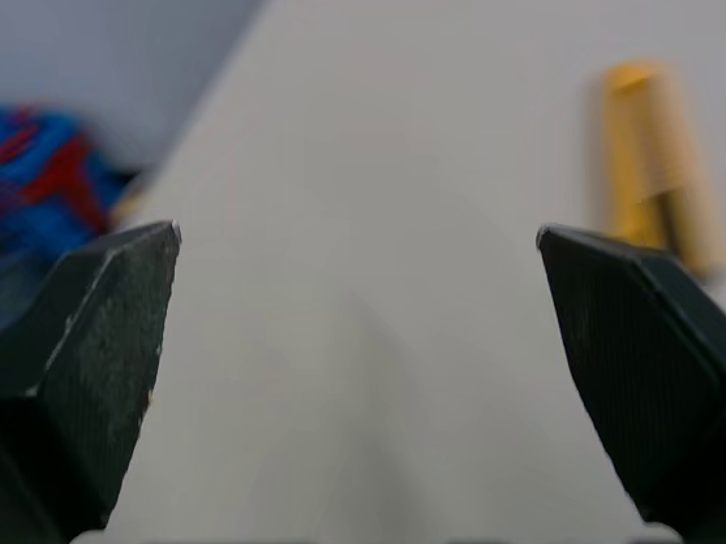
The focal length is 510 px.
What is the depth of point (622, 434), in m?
0.072
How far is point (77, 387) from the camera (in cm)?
6.0
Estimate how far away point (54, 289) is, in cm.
6.4
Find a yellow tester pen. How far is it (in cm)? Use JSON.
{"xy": [664, 207], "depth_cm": 19.3}
